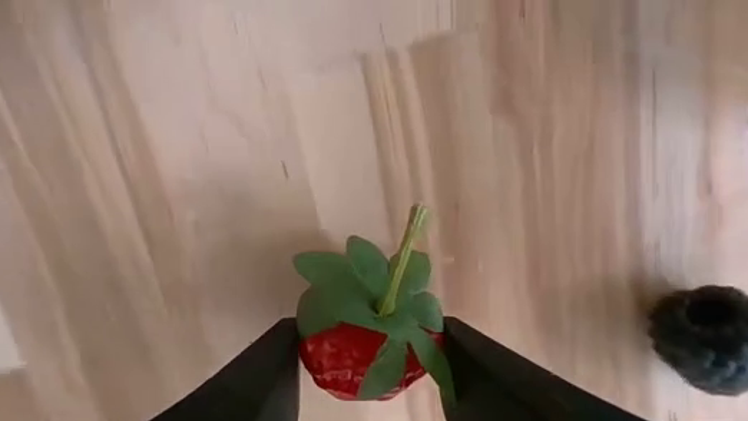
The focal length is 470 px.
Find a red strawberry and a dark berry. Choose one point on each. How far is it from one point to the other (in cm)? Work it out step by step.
Red strawberry: at (363, 351), depth ~ 9.0 cm
Dark berry: at (714, 340), depth ~ 9.9 cm
Difference across the image ~ 7.6 cm
Depth difference = 9.9 - 9.0 = 0.9 cm
Straight-line distance = sqrt(difference across the image**2 + depth difference**2) = sqrt(7.6**2 + 0.9**2) = 7.7 cm
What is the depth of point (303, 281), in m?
0.12
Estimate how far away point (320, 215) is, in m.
0.11
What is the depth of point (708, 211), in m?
0.11
